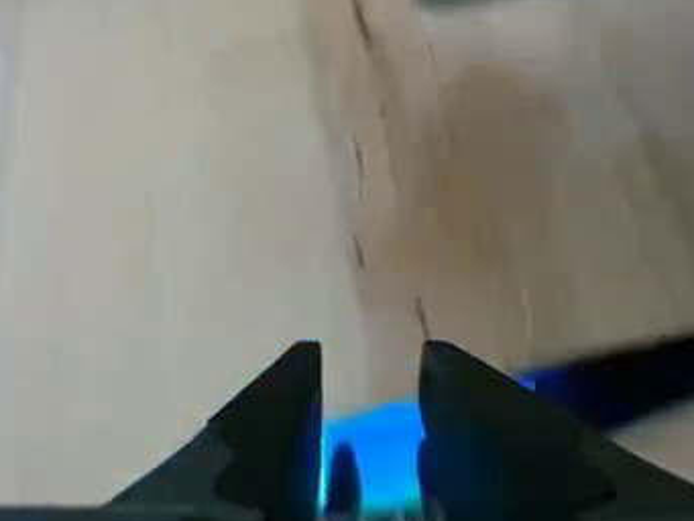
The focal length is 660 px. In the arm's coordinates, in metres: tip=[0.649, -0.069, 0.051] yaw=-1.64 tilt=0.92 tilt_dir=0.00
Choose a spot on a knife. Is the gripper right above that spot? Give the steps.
Knife: pixel (369, 448)
Going straight down, the gripper lands at: (376, 427)
Offset right in the picture ≈ -0.002 m
Offset up in the picture ≈ -0.004 m
Picture right, in the arm's axes = (cos(yaw), sin(yaw)) = (cos(-1.64), sin(-1.64)) = (-0.069, -0.998)
Picture up, in the arm's axes = (-sin(yaw), cos(yaw)) = (0.998, -0.069)
Move = offset right × picture right + offset up × picture up = -0.002 × (-0.069, -0.998) + (-0.004) × (0.998, -0.069) = (-0.004, 0.002) m
Goal = tip + move = (0.649, -0.069) + (-0.004, 0.002) = (0.645, -0.067) m
Distance to move = √((-0.004)² + 0.002²) = 0.004 m
Lined up (within 0.02 m)? 0.004 < 0.02, so yes
